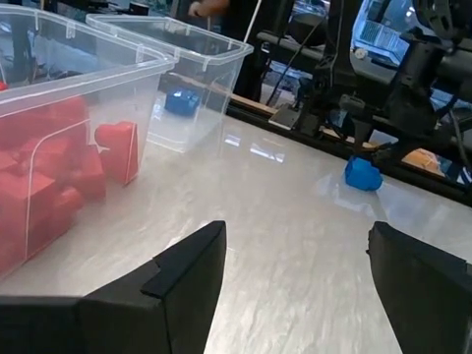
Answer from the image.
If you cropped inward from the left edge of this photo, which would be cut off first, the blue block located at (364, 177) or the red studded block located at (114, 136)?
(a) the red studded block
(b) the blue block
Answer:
a
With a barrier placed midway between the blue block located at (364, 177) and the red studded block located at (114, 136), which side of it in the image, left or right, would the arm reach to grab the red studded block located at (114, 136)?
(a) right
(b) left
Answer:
b
